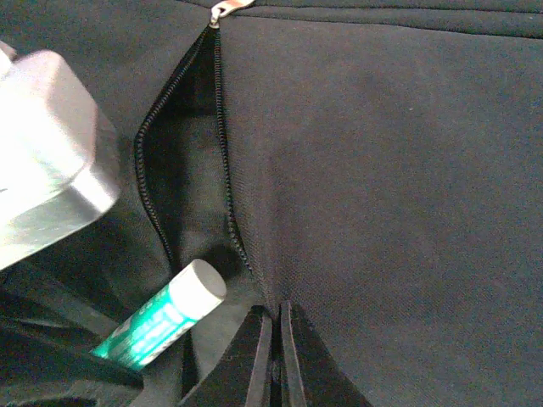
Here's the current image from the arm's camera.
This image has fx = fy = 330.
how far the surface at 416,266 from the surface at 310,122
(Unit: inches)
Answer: 3.6
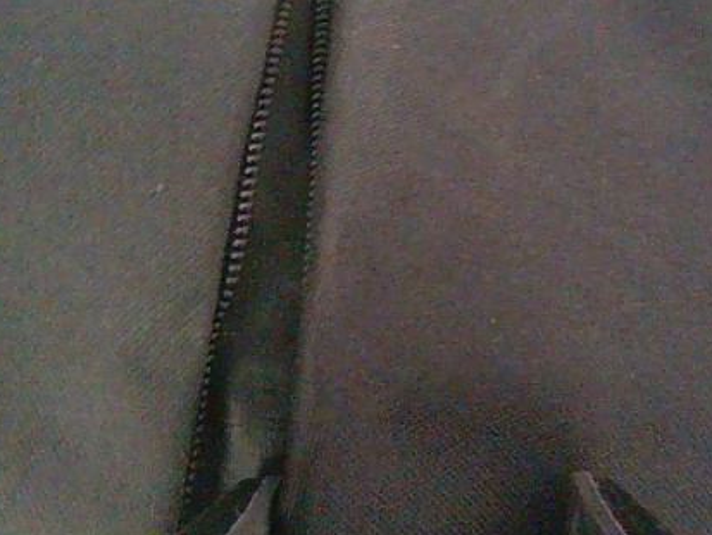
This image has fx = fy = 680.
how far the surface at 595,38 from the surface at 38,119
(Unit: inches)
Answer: 4.1
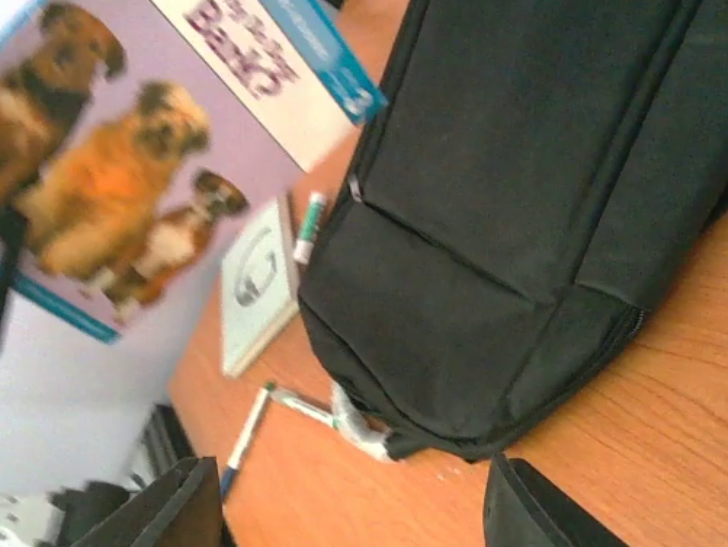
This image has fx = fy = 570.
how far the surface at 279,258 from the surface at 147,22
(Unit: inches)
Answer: 16.4
